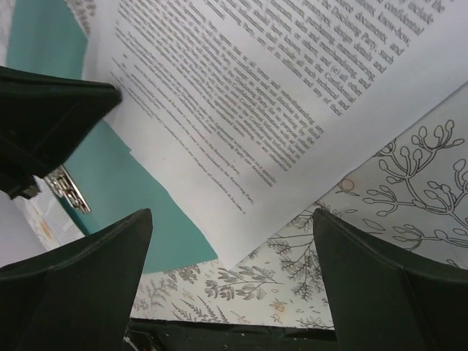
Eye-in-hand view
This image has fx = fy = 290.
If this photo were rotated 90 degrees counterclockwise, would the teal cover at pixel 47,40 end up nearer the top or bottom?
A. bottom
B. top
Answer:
A
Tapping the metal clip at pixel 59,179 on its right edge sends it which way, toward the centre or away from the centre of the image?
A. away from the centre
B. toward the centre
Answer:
A
